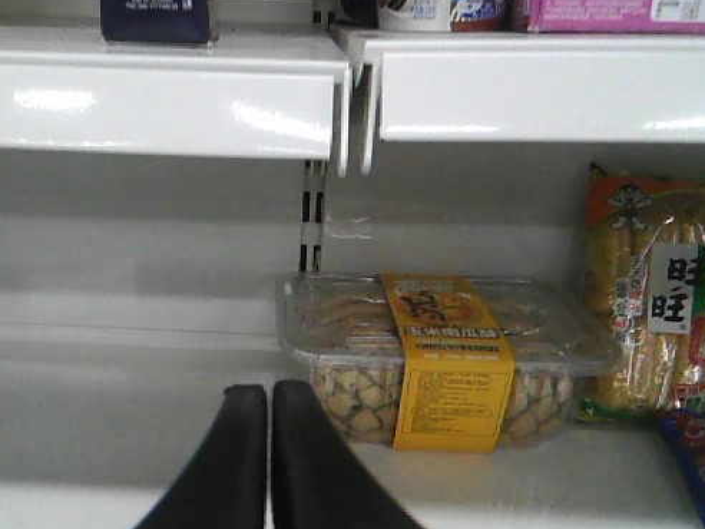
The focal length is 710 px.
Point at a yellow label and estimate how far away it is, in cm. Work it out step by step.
Pixel: (443, 359)
Edges: (404, 365), (513, 358)
Apparent size = √((513 - 404)² + (365 - 358)²) = 109 px
Physical size ≈ 7.3 cm
Depth = focal length × physical size / apparent size = 710 × 7.3 / 109 = 47.6 cm
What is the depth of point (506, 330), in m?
0.528
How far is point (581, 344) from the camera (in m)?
0.514
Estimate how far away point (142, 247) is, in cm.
63.5
